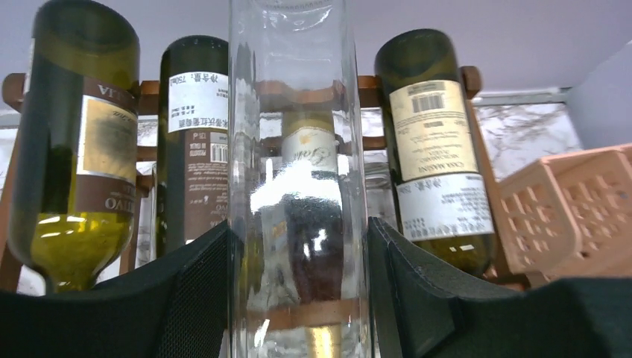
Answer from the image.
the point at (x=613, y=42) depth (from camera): 57 cm
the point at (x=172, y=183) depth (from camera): 22 cm
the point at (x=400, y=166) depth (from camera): 26 cm
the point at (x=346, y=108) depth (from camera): 14 cm
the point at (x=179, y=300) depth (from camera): 8 cm
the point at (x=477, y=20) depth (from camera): 48 cm
